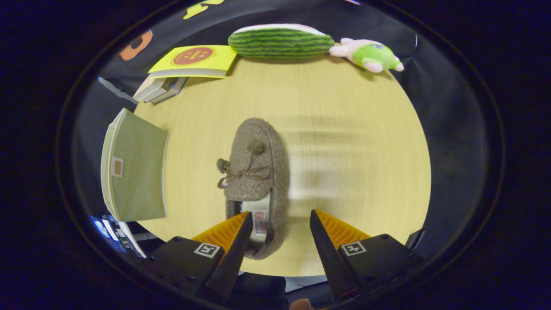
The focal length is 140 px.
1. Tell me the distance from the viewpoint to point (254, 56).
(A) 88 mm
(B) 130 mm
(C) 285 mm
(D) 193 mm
(C) 285 mm
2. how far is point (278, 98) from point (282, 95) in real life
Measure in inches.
0.5 in
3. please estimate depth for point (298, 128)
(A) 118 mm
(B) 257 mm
(B) 257 mm
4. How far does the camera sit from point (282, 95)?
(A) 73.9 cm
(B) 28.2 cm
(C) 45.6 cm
(B) 28.2 cm
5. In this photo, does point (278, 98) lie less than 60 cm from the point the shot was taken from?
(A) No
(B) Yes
(B) Yes
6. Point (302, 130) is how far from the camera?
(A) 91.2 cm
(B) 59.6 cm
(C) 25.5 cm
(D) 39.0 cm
(C) 25.5 cm
